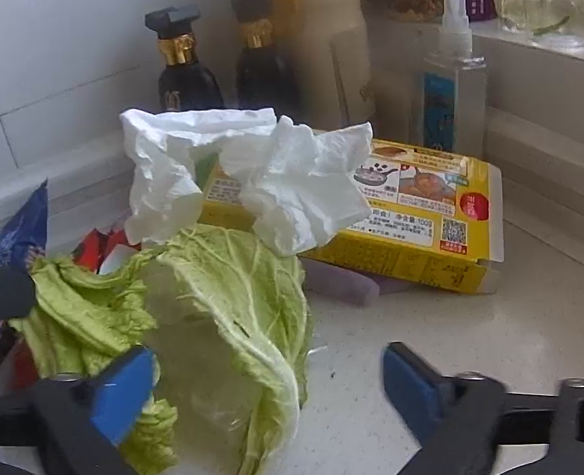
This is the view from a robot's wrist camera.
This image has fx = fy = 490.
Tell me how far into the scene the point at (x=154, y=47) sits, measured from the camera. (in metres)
about 0.365 metres
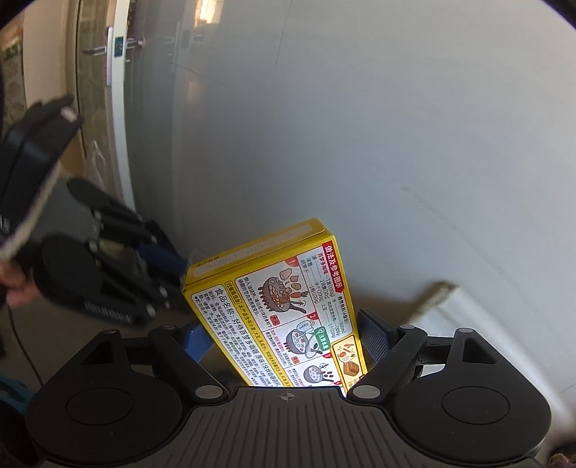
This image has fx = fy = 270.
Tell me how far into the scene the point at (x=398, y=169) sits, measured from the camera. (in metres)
about 0.237 metres
